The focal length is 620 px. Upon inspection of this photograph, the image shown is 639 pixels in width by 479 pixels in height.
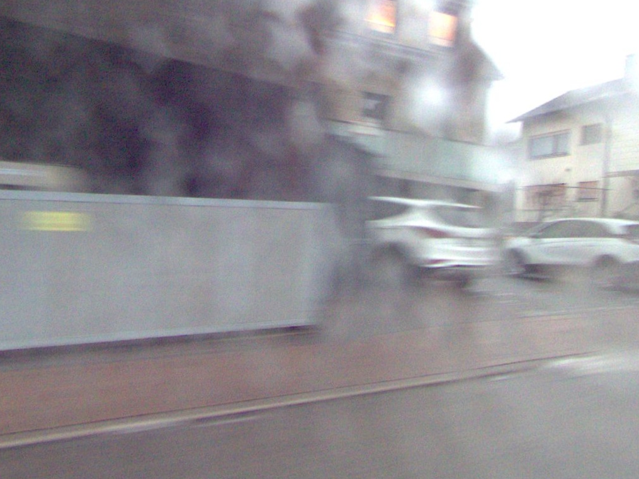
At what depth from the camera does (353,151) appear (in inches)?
383

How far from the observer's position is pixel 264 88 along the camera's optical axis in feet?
31.3

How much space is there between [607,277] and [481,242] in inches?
183

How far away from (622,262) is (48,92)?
12.6 m

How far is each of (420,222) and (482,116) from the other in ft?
34.8

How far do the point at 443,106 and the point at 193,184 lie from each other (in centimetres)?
1114

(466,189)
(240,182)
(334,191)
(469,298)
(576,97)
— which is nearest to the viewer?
(334,191)

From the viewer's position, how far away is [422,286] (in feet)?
39.9

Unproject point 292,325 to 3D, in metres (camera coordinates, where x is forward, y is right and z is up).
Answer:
(8.50, -0.39, -1.12)

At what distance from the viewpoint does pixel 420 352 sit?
24.2 ft

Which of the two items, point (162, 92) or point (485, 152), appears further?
point (485, 152)

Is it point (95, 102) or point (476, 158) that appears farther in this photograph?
point (476, 158)

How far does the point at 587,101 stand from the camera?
105ft

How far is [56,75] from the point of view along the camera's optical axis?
31.6 feet

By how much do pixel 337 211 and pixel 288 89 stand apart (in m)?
1.96

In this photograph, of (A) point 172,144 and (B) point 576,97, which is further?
(B) point 576,97

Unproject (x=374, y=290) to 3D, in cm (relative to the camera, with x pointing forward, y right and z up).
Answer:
(1089, 92, -85)

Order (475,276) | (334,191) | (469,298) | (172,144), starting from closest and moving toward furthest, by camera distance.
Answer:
(334,191), (469,298), (475,276), (172,144)

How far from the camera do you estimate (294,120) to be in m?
8.86

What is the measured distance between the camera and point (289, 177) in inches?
348

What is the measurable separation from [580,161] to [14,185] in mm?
30296

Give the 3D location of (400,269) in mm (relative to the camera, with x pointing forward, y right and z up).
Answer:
(11527, 1448, -529)

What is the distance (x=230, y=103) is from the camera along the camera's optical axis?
34.5 feet
